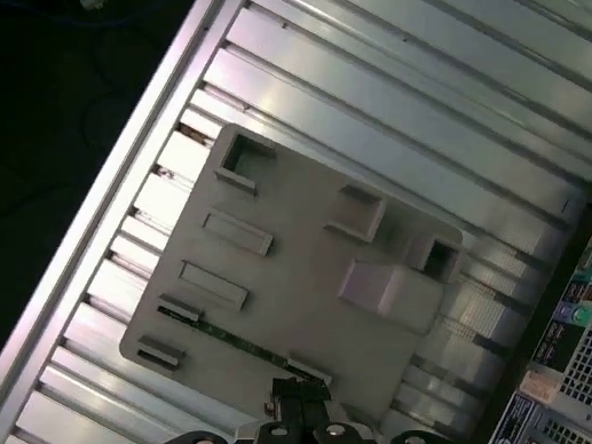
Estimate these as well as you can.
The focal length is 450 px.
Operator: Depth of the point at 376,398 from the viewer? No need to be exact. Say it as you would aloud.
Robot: Thirty-seven centimetres.
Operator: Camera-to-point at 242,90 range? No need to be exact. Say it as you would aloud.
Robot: Thirty-seven centimetres.
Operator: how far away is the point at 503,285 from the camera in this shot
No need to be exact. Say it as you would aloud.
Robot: Thirty-nine centimetres.
